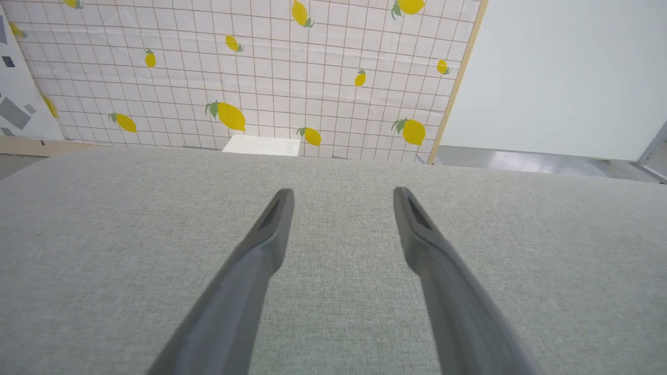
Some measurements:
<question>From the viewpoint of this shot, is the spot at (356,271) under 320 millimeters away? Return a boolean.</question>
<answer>True</answer>
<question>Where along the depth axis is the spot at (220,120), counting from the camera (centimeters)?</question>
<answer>78.9 centimeters</answer>
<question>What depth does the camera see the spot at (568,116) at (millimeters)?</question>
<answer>1027 millimeters</answer>
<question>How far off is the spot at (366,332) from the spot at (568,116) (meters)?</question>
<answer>1.352 meters</answer>
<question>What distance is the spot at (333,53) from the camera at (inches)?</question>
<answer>27.3 inches</answer>
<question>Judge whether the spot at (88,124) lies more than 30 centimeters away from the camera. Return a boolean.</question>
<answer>True</answer>
